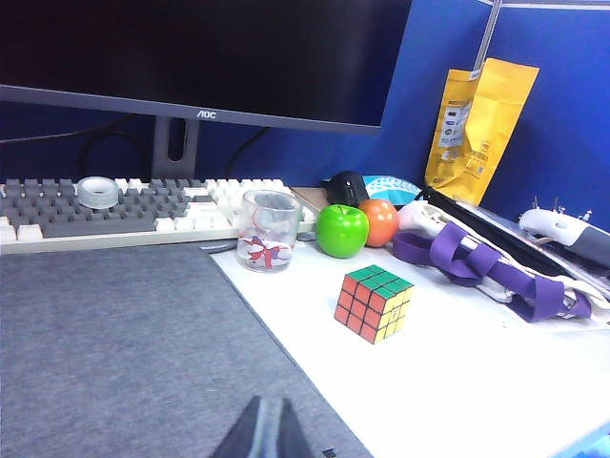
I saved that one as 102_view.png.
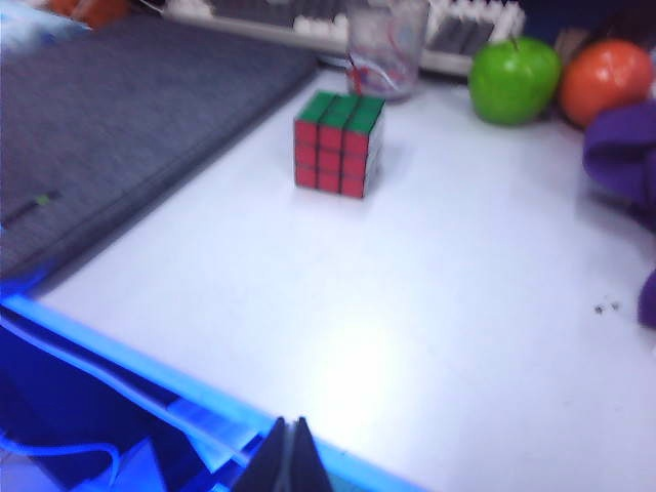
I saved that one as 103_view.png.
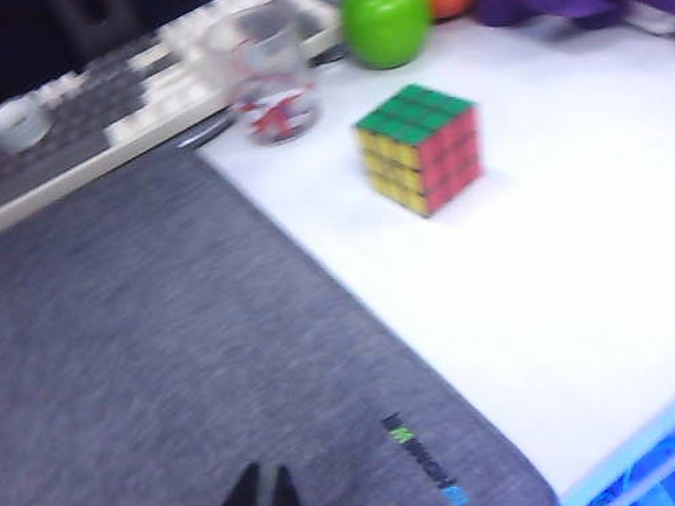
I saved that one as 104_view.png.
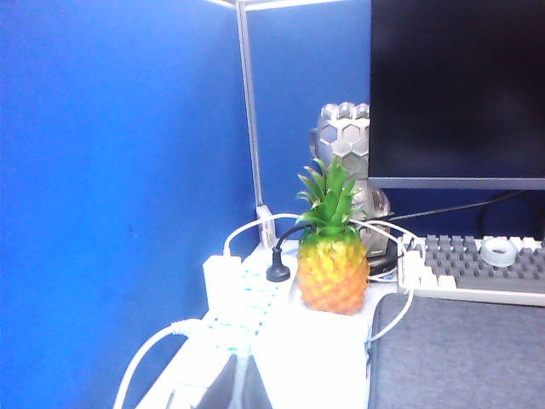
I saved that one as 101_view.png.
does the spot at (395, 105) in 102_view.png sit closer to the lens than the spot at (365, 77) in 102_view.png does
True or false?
False
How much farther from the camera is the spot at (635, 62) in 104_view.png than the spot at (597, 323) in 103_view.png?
20.0 cm
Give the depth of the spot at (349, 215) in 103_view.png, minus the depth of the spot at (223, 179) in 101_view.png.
-27.1 cm
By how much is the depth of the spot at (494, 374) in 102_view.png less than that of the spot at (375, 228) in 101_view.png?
13.6 cm
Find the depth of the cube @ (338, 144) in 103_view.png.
33.3 cm
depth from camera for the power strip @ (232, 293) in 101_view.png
51.4 cm
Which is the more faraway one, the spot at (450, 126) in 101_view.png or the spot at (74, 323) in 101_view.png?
The spot at (450, 126) in 101_view.png
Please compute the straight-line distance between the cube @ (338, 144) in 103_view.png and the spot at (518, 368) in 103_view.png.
18.7 cm
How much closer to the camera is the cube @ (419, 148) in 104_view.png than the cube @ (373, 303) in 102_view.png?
7.5 cm
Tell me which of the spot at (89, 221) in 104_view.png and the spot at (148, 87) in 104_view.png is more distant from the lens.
The spot at (148, 87) in 104_view.png
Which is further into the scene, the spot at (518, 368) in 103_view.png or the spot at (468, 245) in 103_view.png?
The spot at (468, 245) in 103_view.png
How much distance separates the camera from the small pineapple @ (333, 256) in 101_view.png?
50.3 cm
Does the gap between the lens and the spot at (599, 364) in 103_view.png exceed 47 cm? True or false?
False
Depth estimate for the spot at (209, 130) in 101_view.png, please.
56.5 cm
